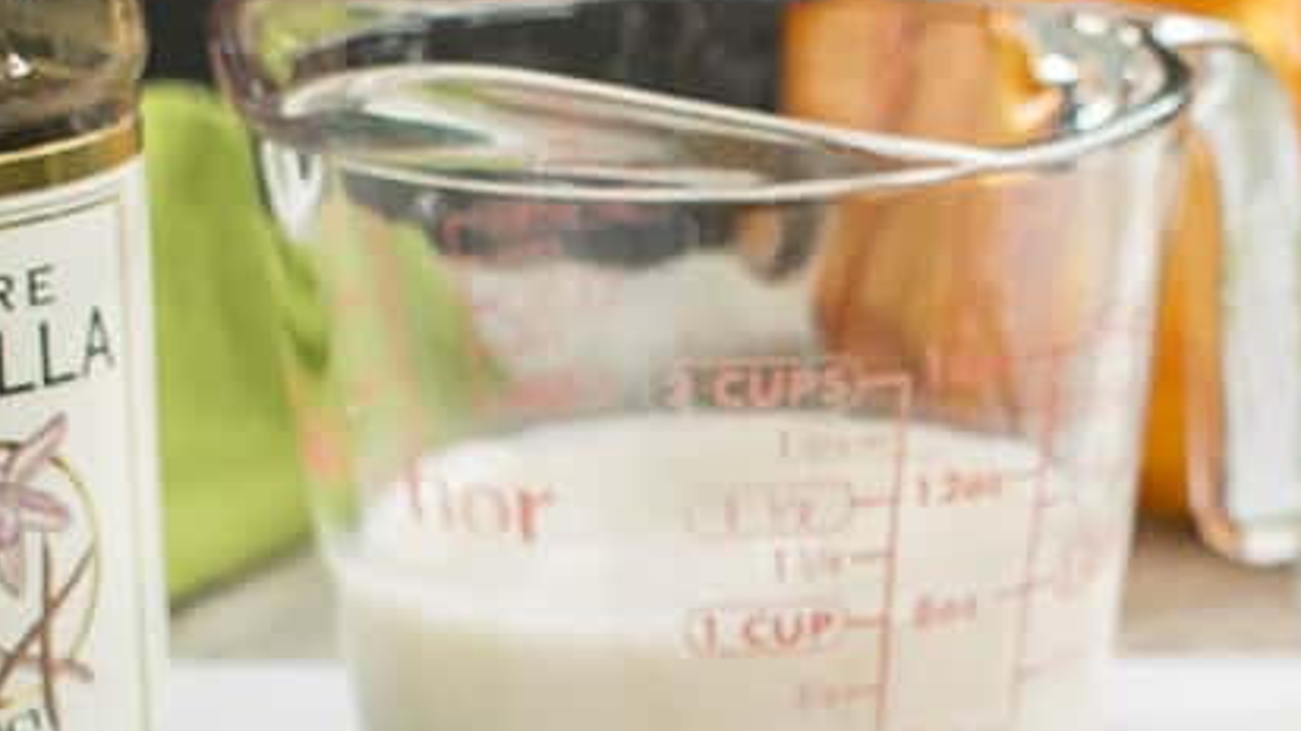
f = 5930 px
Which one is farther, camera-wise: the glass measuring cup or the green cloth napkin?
The green cloth napkin
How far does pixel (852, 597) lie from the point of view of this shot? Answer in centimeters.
84.4 cm
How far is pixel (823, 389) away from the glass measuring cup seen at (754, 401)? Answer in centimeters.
1.0 cm
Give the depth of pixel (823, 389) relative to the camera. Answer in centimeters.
84.4 cm
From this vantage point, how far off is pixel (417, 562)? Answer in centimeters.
85.8 cm
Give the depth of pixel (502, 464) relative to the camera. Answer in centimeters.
86.1 cm
